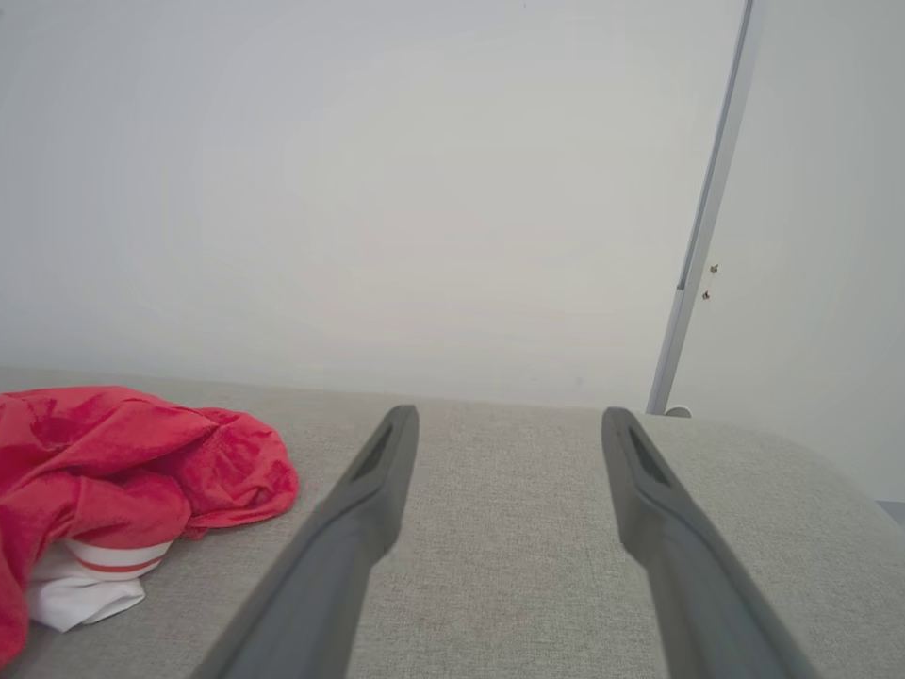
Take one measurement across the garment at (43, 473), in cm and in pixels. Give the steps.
Physical size ~ 10.8 cm
Endpoints: (0, 395), (103, 580)
Apparent size = sqrt((103 - 0)**2 + (580 - 395)**2) = 212 px
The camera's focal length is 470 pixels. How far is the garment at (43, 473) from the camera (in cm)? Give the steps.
Distance = focal length * physical size / apparent size = 470 * 10.8 / 212 = 23.9 cm
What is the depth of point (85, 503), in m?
0.212
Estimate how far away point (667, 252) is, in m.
0.613
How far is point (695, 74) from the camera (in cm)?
53.9
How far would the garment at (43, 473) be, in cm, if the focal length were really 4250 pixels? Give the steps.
Distance = focal length * physical size / apparent size = 4250 * 10.8 / 212 = 216.5 cm
